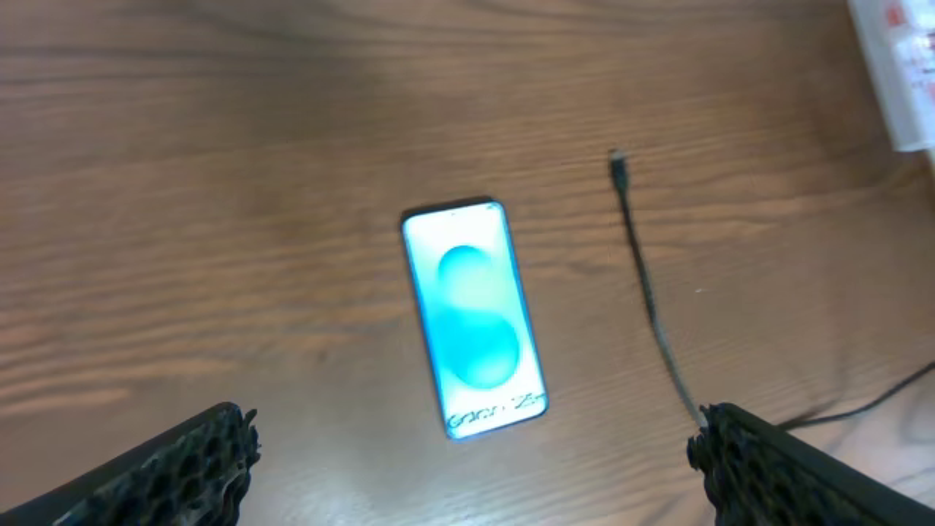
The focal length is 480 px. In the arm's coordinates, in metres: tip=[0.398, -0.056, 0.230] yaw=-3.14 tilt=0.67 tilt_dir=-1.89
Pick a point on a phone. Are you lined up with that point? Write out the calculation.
Phone: pixel (456, 233)
Going straight down, the gripper lands at: (382, 371)
Error right in the image ≈ 0.047 m
Error up in the image ≈ 0.097 m
Image right, in the arm's axes = (cos(yaw), sin(yaw)) = (cos(-3.14), sin(-3.14)) = (-1.000, -0.002)
Image up, in the arm's axes = (-sin(yaw), cos(yaw)) = (0.002, -1.000)
Move = error right × image right + error up × image up = 0.047 × (-1.000, -0.002) + 0.097 × (0.002, -1.000) = (-0.047, -0.097) m
Goal = tip + move = (0.398, -0.056) + (-0.047, -0.097) = (0.351, -0.153) m
Length of the move = √((-0.047)² + (-0.097)²) = 0.108 m
Lined up (within 0.02 m)? 0.108 ≥ 0.02, so no
